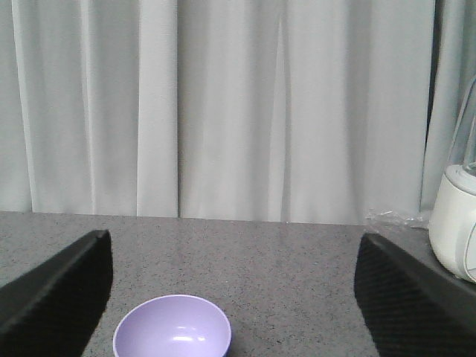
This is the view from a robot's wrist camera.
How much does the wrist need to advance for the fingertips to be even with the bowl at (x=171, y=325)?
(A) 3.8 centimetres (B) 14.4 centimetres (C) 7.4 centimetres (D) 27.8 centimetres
D
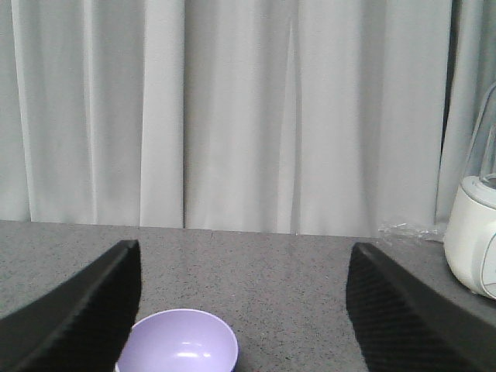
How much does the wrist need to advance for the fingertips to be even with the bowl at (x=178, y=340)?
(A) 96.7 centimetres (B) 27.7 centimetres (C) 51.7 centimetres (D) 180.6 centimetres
B
